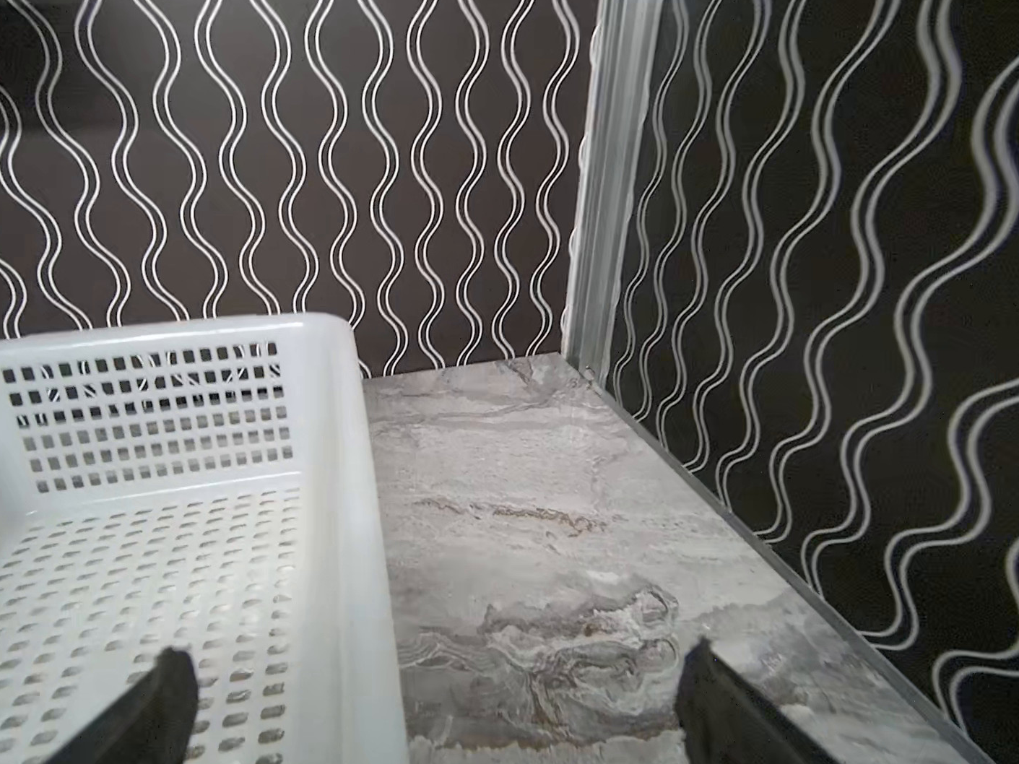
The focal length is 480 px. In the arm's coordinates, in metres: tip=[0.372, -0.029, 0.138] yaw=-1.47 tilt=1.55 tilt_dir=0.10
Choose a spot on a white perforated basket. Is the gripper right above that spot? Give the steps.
White perforated basket: pixel (48, 505)
Spot straight below the gripper: below the image
Offset right in the image ≈ -0.239 m
Offset up in the image ≈ 0.178 m
Image right, in the arm's axes = (cos(yaw), sin(yaw)) = (cos(-1.47), sin(-1.47)) = (0.101, -0.995)
Image up, in the arm's axes = (-sin(yaw), cos(yaw)) = (0.995, 0.101)
Move = offset right * image right + offset up * image up = -0.239 * (0.101, -0.995) + 0.178 * (0.995, 0.101) = (0.153, 0.256) m
New position = tip + move = (0.372, -0.029) + (0.153, 0.256) = (0.525, 0.227) m
Distance to move = sqrt(0.153^2 + 0.256^2) = 0.298 m
Lined up (within 0.02 m)? 0.298 >= 0.02, so no
